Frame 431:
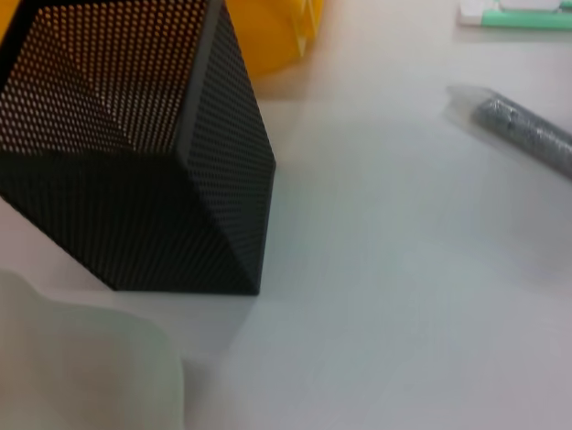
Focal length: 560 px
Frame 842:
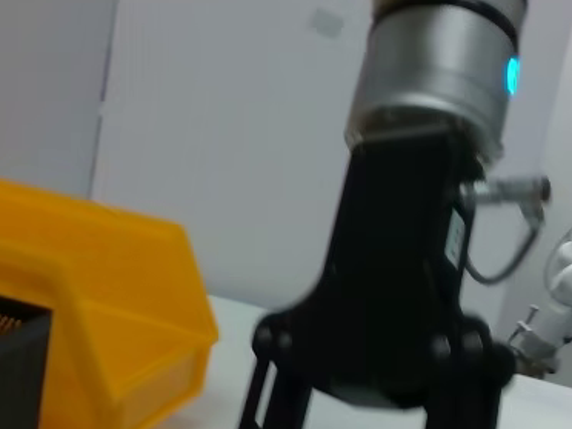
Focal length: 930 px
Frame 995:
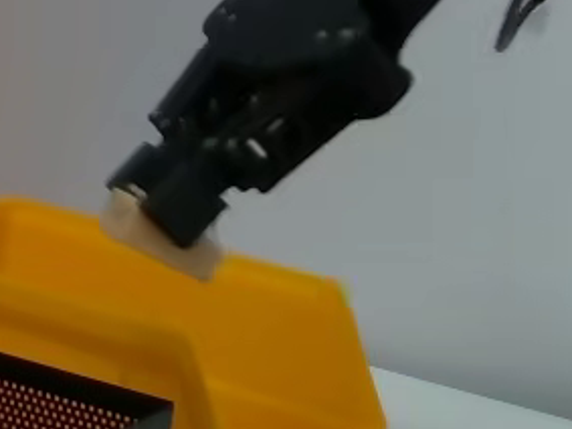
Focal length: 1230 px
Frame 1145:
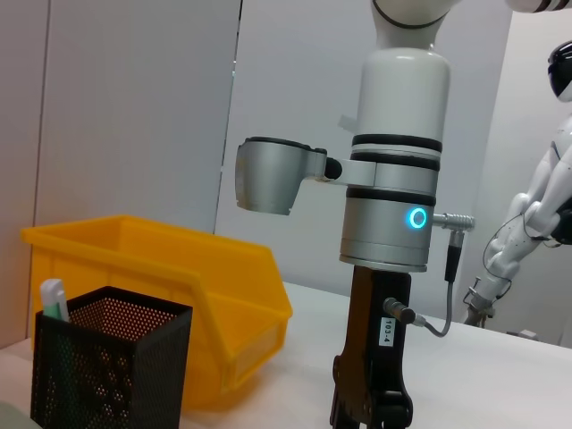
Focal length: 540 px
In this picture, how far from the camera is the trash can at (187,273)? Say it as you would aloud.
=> forty-two centimetres
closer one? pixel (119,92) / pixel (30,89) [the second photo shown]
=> pixel (30,89)
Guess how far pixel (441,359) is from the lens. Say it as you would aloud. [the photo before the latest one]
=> eighty-seven centimetres
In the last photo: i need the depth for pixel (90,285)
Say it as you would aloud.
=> forty-seven centimetres
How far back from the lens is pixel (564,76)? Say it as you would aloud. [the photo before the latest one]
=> eighty-two centimetres
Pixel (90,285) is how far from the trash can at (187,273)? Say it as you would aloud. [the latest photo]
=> ten centimetres
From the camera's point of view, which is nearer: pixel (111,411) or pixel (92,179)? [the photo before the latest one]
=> pixel (111,411)
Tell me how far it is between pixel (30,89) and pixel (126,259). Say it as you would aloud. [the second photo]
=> twenty-six centimetres
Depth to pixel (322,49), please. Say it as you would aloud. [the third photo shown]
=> thirty-seven centimetres
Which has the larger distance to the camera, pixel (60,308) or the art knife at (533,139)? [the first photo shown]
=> the art knife at (533,139)
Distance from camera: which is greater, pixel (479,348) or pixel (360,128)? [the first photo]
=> pixel (360,128)
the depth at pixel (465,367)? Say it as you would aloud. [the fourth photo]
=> sixty-two centimetres
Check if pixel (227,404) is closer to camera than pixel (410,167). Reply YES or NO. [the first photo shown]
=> YES
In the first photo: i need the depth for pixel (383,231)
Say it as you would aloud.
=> twenty-five centimetres
